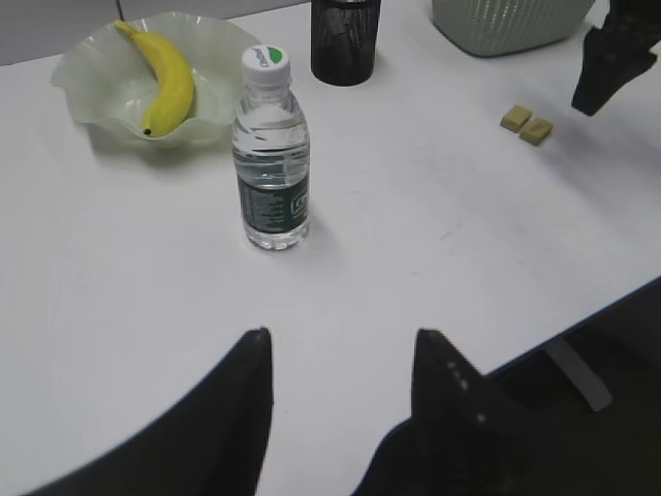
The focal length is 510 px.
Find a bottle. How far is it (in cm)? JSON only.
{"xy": [272, 140], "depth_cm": 35.5}
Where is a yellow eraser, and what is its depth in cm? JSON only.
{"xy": [520, 114], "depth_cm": 56.2}
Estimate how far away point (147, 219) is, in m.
0.459
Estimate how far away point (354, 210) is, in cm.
47.7
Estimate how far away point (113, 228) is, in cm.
45.0
